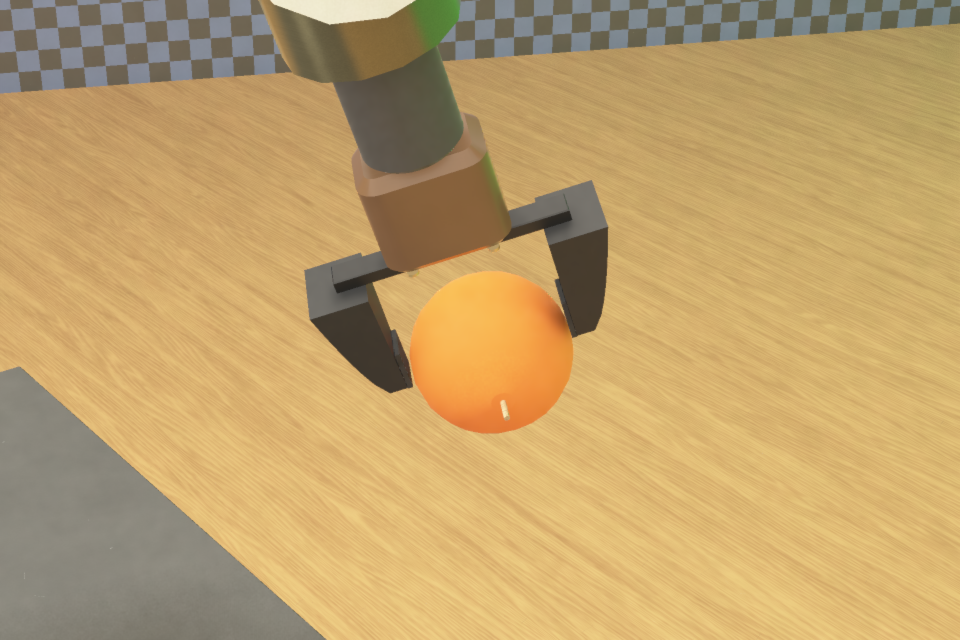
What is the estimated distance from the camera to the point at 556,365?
0.719 meters

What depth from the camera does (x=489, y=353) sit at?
70.5 cm

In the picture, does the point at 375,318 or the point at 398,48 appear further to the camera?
the point at 375,318

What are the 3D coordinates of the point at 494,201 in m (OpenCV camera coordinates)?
(0.006, -0.046, 0.663)

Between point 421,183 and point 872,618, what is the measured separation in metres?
1.638

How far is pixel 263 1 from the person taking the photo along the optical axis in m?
0.597

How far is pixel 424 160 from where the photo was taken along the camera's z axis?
64.1cm

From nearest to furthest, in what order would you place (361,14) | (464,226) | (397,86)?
(361,14)
(397,86)
(464,226)

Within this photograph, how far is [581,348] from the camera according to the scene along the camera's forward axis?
280.6 cm

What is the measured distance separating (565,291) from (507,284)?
0.101ft

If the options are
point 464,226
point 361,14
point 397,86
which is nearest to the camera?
point 361,14

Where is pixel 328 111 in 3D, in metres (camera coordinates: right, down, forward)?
(-0.345, -0.475, 3.854)

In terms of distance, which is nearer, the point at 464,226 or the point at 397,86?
the point at 397,86

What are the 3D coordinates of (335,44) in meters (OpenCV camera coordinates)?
(-0.051, -0.096, 0.591)

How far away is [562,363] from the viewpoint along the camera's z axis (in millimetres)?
722

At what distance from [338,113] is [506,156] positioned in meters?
0.464

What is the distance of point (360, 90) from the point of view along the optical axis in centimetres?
62.1

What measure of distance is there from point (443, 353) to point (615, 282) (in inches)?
92.22

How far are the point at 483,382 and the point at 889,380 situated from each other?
2108 millimetres

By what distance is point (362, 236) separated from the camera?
10.557 feet

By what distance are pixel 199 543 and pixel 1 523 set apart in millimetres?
127

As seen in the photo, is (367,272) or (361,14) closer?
(361,14)

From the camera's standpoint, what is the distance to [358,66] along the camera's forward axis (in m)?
0.596
